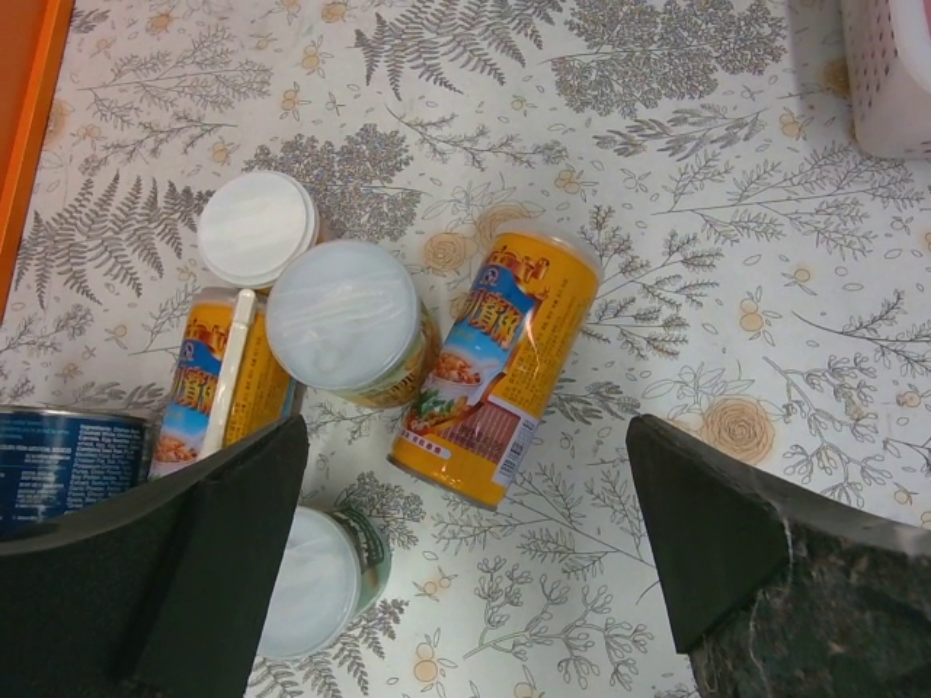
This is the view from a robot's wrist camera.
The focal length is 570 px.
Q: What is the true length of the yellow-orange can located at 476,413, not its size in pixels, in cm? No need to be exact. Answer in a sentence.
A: I'd say 14 cm.
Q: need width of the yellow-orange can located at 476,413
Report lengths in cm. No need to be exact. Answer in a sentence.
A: My estimate is 6 cm.
